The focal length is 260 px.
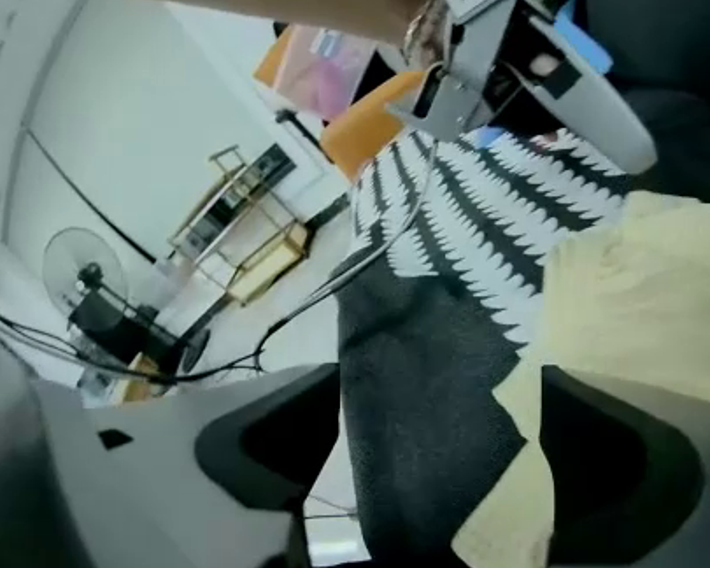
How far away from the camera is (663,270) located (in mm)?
107

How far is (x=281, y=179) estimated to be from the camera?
167.7 cm

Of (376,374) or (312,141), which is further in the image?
(312,141)

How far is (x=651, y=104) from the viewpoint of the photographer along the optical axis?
0.15m

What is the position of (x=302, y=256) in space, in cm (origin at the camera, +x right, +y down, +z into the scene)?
(-32.6, -16.2, 167.4)

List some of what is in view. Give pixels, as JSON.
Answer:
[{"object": "shorts", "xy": [695, 302]}]

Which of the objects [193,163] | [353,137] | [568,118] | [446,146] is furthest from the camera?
[193,163]

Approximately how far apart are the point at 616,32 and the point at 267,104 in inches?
64.35

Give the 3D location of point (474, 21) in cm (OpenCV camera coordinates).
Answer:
(5.0, -12.8, 8.2)

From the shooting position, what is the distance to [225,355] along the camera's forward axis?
1.68 meters

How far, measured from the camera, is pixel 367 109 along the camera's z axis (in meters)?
0.65

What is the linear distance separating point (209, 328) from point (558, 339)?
2347 millimetres

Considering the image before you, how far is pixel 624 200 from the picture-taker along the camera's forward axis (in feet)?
0.51

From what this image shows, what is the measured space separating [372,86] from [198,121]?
1177mm

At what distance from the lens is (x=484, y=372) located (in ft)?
0.61

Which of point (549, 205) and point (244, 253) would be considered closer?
point (549, 205)

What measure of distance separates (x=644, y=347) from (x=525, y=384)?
0.09 metres

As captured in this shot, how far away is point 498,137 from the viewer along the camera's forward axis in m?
0.34
